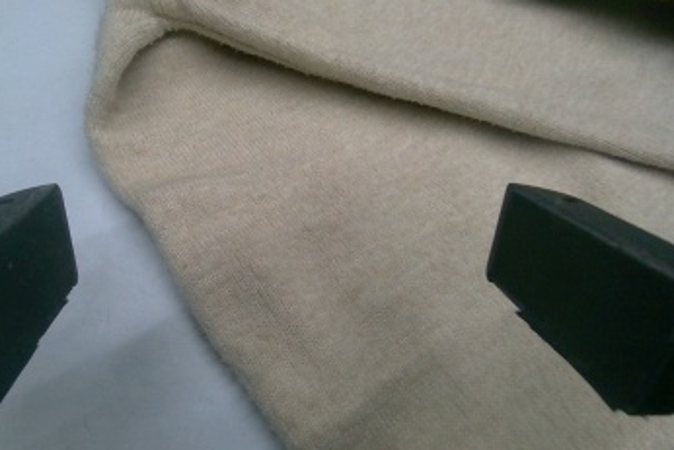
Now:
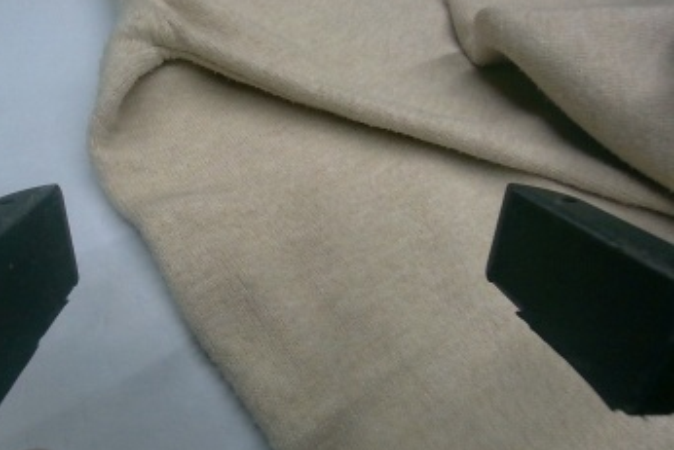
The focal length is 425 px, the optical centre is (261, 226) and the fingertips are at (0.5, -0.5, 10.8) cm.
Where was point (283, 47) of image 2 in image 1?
[295, 14]
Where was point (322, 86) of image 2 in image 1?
[339, 55]
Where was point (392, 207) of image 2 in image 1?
[418, 187]
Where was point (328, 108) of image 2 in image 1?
[345, 79]
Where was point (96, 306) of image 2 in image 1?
[97, 301]
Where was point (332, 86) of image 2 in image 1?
[349, 55]
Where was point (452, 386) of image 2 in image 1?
[490, 387]
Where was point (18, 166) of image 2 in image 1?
[12, 151]
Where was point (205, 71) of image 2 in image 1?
[211, 42]
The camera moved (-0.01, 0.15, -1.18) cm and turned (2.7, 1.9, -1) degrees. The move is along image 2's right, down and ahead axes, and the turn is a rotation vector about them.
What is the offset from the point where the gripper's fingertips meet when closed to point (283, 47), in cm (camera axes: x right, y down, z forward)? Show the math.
In image 1: (295, 14)
Lens distortion: small
With the camera's turn undone = (295, 14) rotated by (-2.7, -1.9, 1) degrees = (284, 39)
Disparity in y = 39 - 47 = -8 px, too small to triangulate
Depth by eye ≈ 17.7 cm
Right of the camera = (x - centre x) × depth / focal length = (283 - 261) × 17.7 / 425 = 0.9 cm
Down from the camera = (y - centre y) × depth / focal length = (47 - 226) × 17.7 / 425 = -7.5 cm
Offset = (right, down, depth) - fingertips = (0.9, -7.5, 17.7) - (0.5, -0.5, 10.8) = (0.4, -7.0, 6.9) cm
Is that point where the fingertips would close? no
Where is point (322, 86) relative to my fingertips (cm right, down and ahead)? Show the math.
In image 1: (339, 55)
Lens distortion: small
With the camera's turn undone = (339, 55) rotated by (-2.7, -1.9, 1) degrees = (326, 80)
Disparity in y = 80 - 86 = -6 px, too small to triangulate
Depth by eye ≈ 16.3 cm
Right of the camera = (x - centre x) × depth / focal length = (322 - 261) × 16.3 / 425 = 2.3 cm
Down from the camera = (y - centre y) × depth / focal length = (86 - 226) × 16.3 / 425 = -5.4 cm
Offset = (right, down, depth) - fingertips = (2.3, -5.4, 16.3) - (0.5, -0.5, 10.8) = (1.8, -4.9, 5.5) cm
Is that point where the fingertips would close? no
